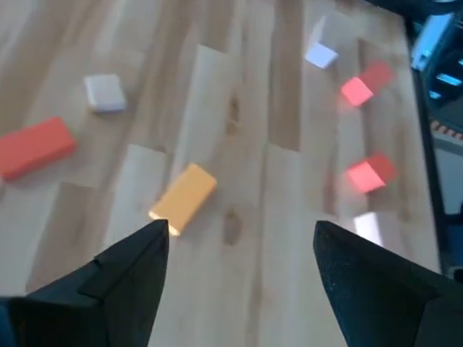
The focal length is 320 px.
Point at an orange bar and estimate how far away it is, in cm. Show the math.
Location: (184, 196)
Endpoints: (169, 186), (198, 209)
Size in the image = √((198 − 169)² + (209 − 186)²) = 37 px
Actual size ≈ 3.2 cm
Distance from the camera = focal length × actual size / size in the image = 320 × 3.2 / 37 = 27.7 cm
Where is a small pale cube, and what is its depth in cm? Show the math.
Location: (105, 93)
Endpoints: (86, 93), (124, 93)
Size in the image = 124 − 86 = 38 px
Actual size ≈ 3.2 cm
Distance from the camera = focal length × actual size / size in the image = 320 × 3.2 / 38 = 26.9 cm
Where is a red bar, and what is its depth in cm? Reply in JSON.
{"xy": [29, 148], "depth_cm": 25.0}
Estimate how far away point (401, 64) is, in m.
0.458
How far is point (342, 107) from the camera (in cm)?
39.2
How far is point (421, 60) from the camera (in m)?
0.472
